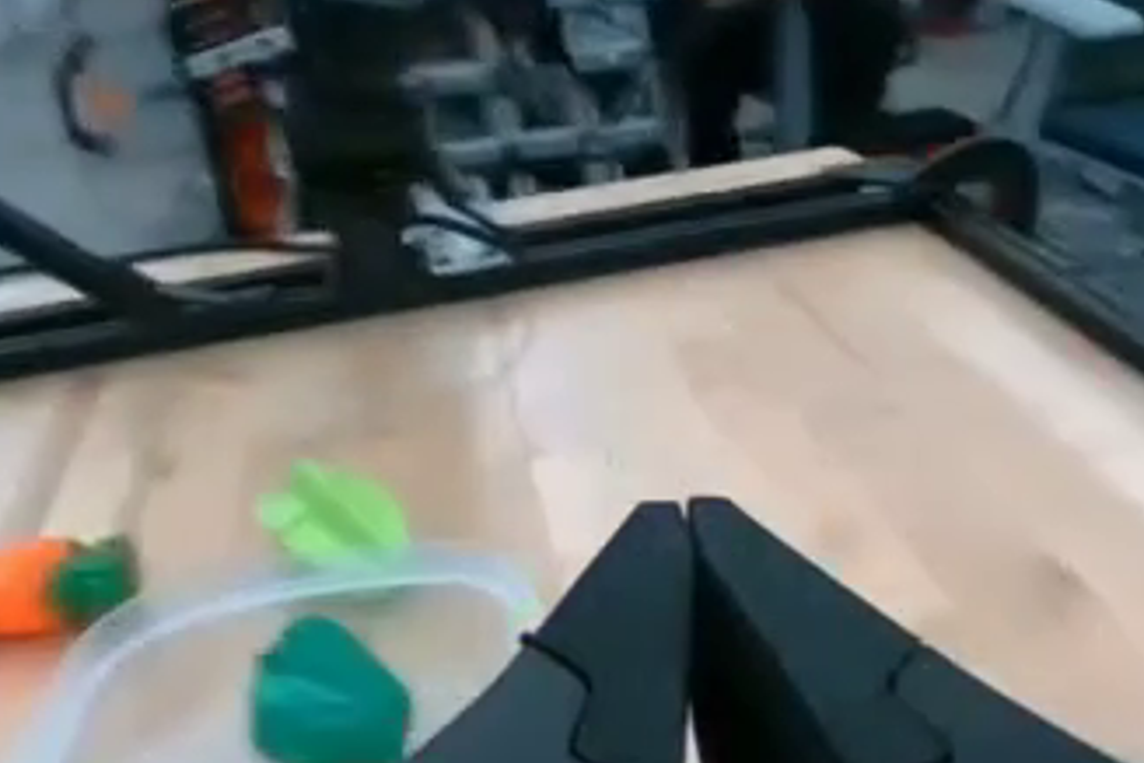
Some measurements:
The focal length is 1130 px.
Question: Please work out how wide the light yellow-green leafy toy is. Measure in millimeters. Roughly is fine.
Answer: 63

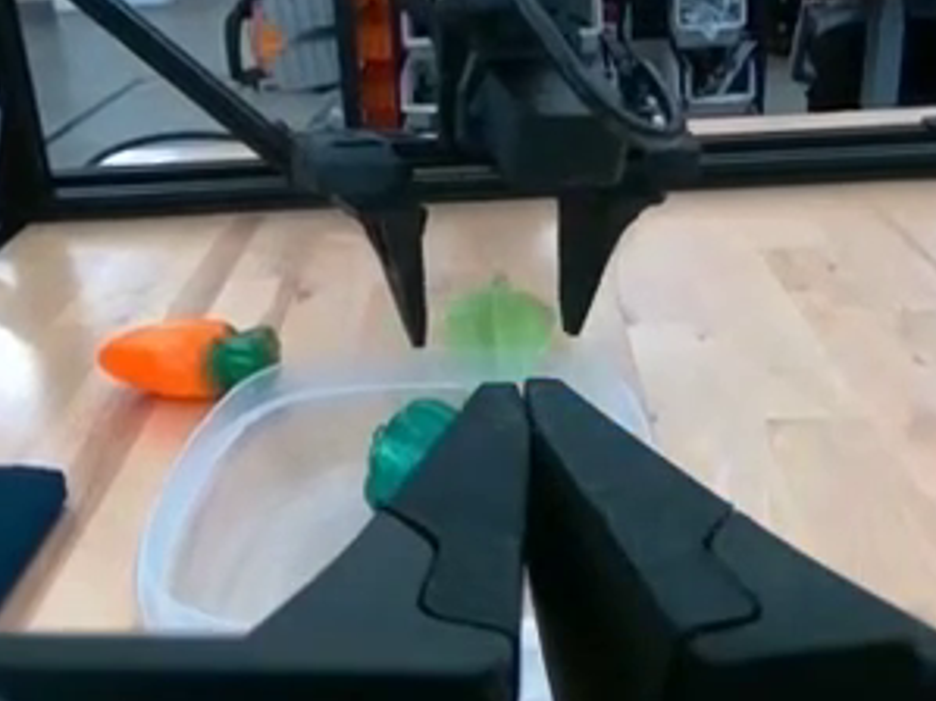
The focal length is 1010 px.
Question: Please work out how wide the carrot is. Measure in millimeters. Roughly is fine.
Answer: 39

